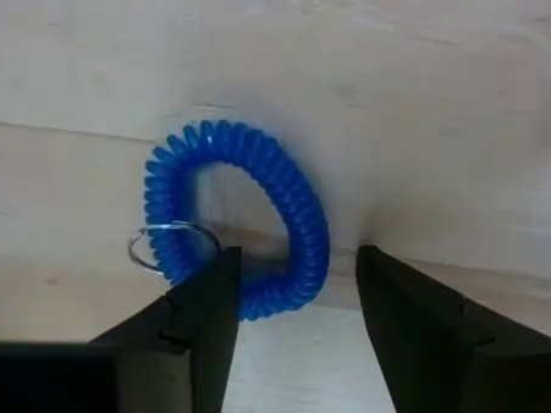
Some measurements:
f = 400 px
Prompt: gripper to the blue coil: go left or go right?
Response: In this image, the blue coil sits on the gripper's left.

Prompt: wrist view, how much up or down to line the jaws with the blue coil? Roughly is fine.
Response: Relative to where the jaws point in the wrist view, the blue coil is 4 cm up.

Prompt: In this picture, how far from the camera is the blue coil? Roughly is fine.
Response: From the viewpoint of this photo, the blue coil is 9 cm away.

